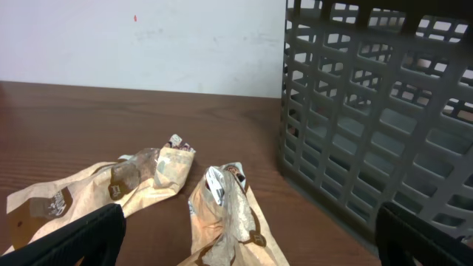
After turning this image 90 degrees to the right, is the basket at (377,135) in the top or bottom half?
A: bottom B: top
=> A
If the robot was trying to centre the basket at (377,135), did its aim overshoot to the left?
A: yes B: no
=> A
